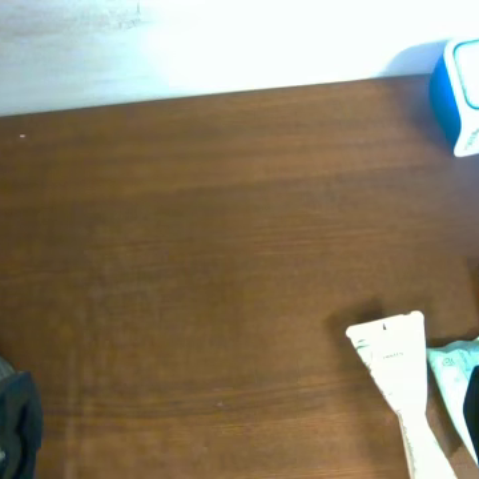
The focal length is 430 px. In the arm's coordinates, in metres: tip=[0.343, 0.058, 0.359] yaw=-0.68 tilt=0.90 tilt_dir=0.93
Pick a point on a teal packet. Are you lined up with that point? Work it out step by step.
Teal packet: at (454, 359)
Going straight down, the gripper lands at: (272, 432)
Gap right in the image ≈ 0.184 m
Gap up in the image ≈ 0.067 m
Image right, in the arm's axes = (cos(yaw), sin(yaw)) = (cos(-0.68), sin(-0.68)) = (0.778, -0.629)
Image up, in the arm's axes = (-sin(yaw), cos(yaw)) = (0.629, 0.778)
Move = gap right · image right + gap up · image up = 0.184 · (0.778, -0.629) + 0.067 · (0.629, 0.778) = (0.185, -0.064) m
Goal = tip + move = (0.343, 0.058) + (0.185, -0.064) = (0.528, -0.006) m
Length of the move = √(0.185² + (-0.064)²) = 0.196 m
Lined up (within 0.02 m)? 0.196 ≥ 0.02, so no
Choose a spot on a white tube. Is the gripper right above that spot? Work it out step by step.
White tube: at (389, 339)
Going straight down, the gripper lands at: (272, 432)
Gap right in the image ≈ 0.119 m
Gap up in the image ≈ 0.086 m
Image right, in the arm's axes = (cos(yaw), sin(yaw)) = (cos(-0.68), sin(-0.68)) = (0.778, -0.629)
Image up, in the arm's axes = (-sin(yaw), cos(yaw)) = (0.629, 0.778)
Move = gap right · image right + gap up · image up = 0.119 · (0.778, -0.629) + 0.086 · (0.629, 0.778) = (0.147, -0.008) m
Goal = tip + move = (0.343, 0.058) + (0.147, -0.008) = (0.490, 0.050) m
Length of the move = √(0.147² + (-0.008)²) = 0.147 m
Lined up (within 0.02 m)? 0.147 ≥ 0.02, so no
